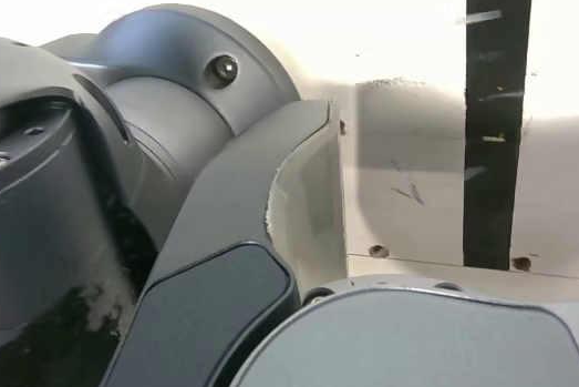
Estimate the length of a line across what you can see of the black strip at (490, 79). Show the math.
Real size ≈ 2.0 cm
Endpoints: (466, 78), (524, 82)
Apparent size = √((524 - 466)² + (82 - 78)²) = 58 px
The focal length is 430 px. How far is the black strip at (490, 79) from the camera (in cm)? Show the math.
Depth = focal length × real size / apparent size = 430 × 2.0 / 58 = 14.8 cm
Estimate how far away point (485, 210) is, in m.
0.186
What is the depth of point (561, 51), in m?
0.146
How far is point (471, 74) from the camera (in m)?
0.158
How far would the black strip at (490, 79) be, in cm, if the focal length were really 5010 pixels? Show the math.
Depth = focal length × real size / apparent size = 5010 × 2.0 / 58 = 172.8 cm
